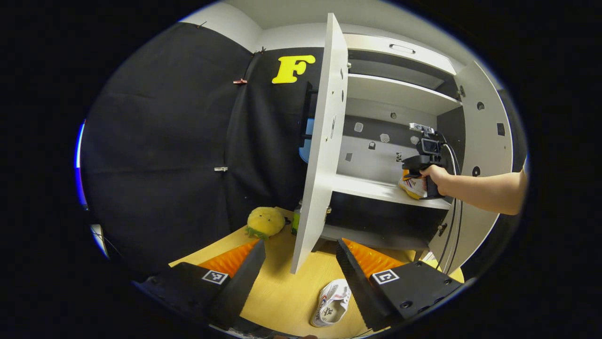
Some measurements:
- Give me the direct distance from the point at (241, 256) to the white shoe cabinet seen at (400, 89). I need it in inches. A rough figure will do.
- about 28 in
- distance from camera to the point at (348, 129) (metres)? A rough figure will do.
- about 0.68 m
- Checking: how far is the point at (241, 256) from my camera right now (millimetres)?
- about 106 mm
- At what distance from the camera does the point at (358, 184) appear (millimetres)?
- about 533 mm
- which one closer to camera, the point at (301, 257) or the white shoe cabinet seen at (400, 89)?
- the point at (301, 257)
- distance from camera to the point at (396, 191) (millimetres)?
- about 488 mm
